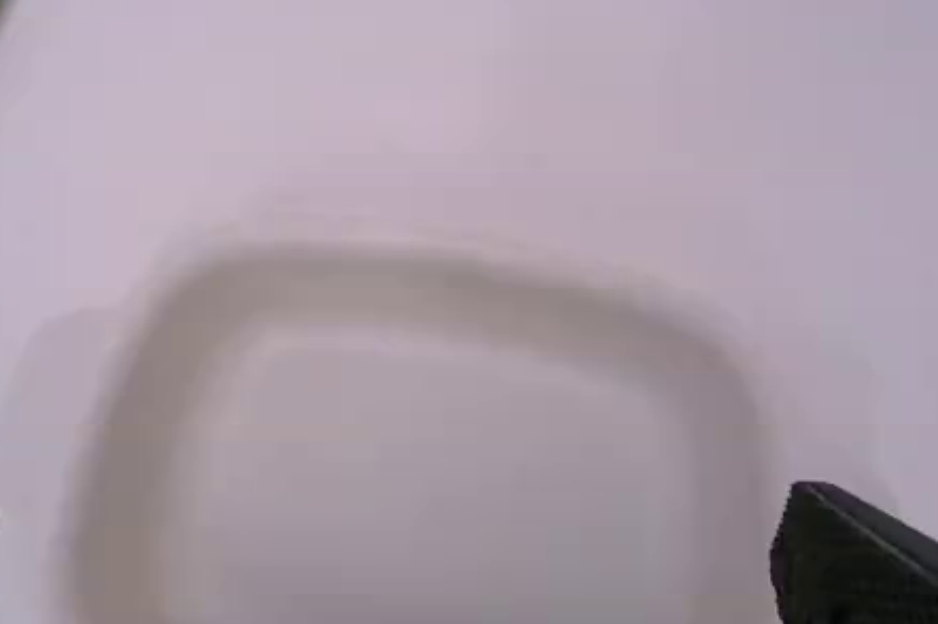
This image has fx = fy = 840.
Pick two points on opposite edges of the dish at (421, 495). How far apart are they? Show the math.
Actual size ~ 18.4 cm
Edge pixels: (83, 477), (765, 515)
Size in the image = sqrt((765 - 83)**2 + (515 - 477)**2) = 683 px
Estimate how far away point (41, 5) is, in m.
0.359
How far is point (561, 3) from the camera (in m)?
0.340
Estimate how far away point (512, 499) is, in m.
0.250
